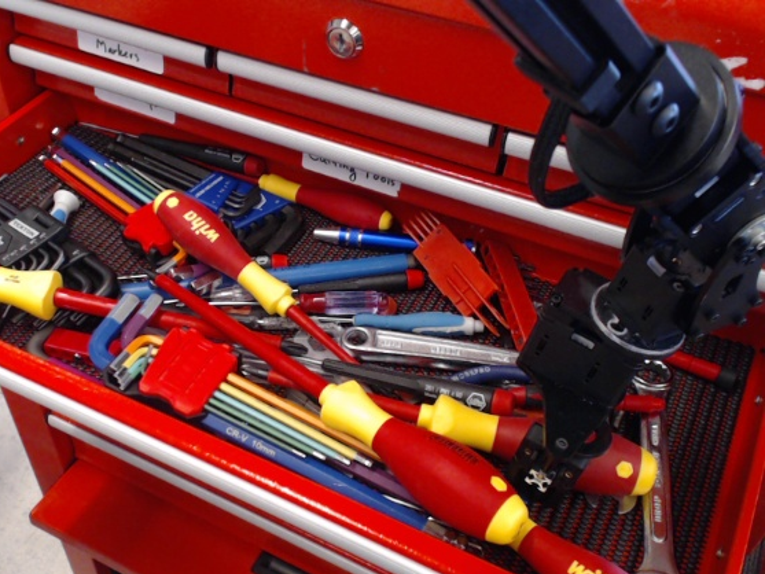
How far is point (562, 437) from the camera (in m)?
0.36
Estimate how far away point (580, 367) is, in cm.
36.6
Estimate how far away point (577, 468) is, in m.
0.37
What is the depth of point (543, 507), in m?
0.40
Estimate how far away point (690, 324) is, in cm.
32.4
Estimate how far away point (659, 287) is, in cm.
32.2
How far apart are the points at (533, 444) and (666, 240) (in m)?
0.10
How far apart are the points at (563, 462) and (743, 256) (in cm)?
12.1
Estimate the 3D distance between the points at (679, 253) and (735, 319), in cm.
4.0
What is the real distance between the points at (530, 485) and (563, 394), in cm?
5.5
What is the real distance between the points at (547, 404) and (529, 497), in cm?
6.4
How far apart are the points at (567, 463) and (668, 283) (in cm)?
9.5
